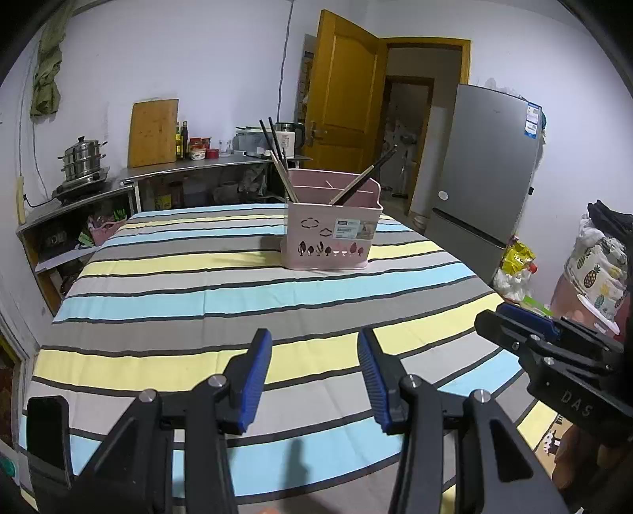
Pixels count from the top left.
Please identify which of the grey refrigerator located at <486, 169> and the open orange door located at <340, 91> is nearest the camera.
The grey refrigerator.
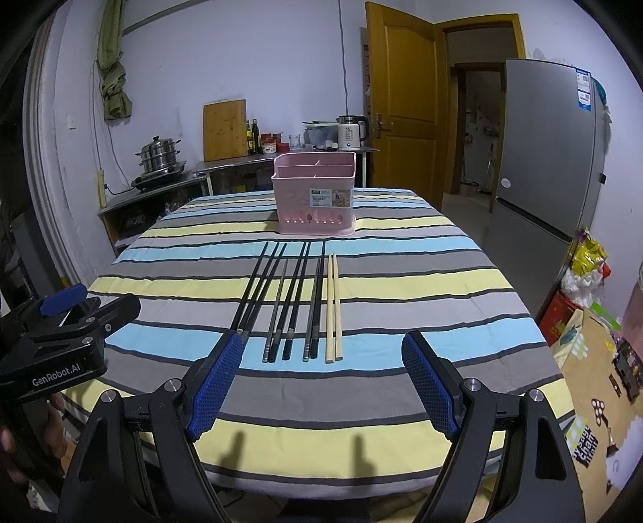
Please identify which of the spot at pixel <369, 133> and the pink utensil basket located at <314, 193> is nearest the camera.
The pink utensil basket located at <314, 193>.
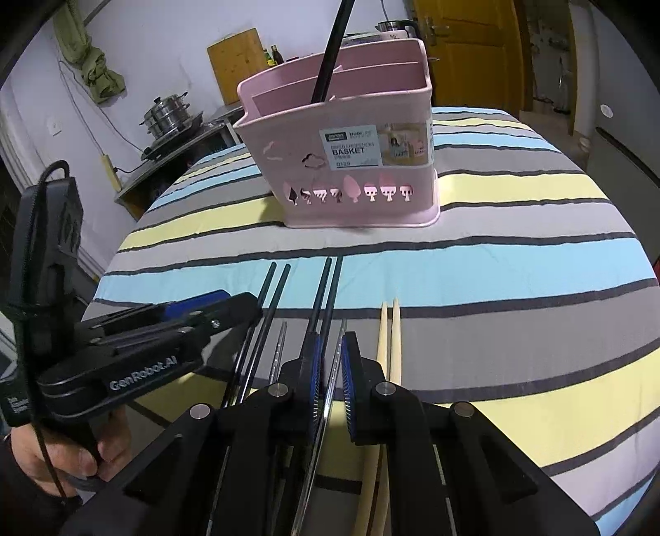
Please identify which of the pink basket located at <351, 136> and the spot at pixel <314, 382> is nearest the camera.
The spot at pixel <314, 382>.
